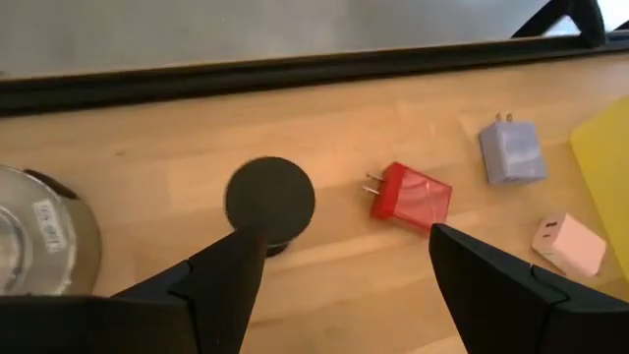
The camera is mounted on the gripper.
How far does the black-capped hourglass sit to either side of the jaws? Left: 0.034 m.
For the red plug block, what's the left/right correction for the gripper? Right: 0.066 m.
